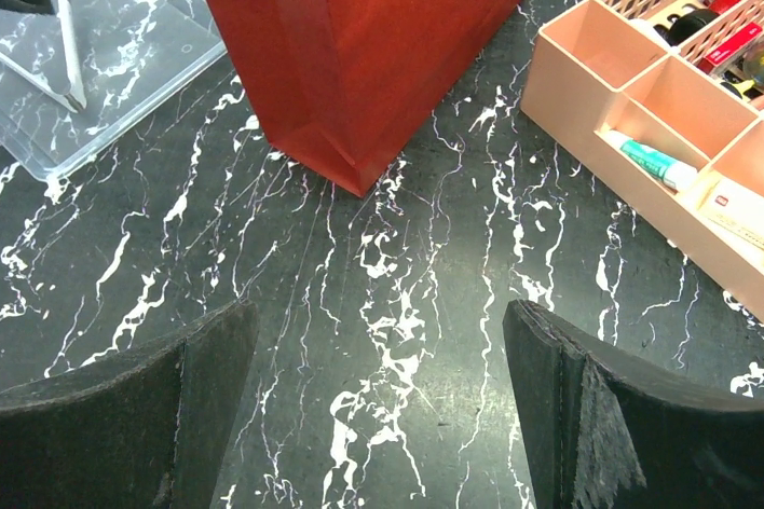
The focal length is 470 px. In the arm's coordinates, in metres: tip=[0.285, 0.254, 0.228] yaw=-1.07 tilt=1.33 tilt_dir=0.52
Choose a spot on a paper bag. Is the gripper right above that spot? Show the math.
Paper bag: at (352, 58)
Where the gripper would land: (412, 404)
Offset right in the image ~ -0.024 m
Offset up in the image ~ 0.176 m
Image right, in the arm's axes = (cos(yaw), sin(yaw)) = (cos(-1.07), sin(-1.07)) = (0.480, -0.877)
Image up, in the arm's axes = (-sin(yaw), cos(yaw)) = (0.877, 0.480)
Move = offset right * image right + offset up * image up = -0.024 * (0.480, -0.877) + 0.176 * (0.877, 0.480) = (0.143, 0.106) m
Goal = tip + move = (0.285, 0.254) + (0.143, 0.106) = (0.428, 0.360) m
Distance to move = sqrt(0.143**2 + 0.106**2) = 0.178 m
Lined up (within 0.02 m)? 0.178 >= 0.02, so no
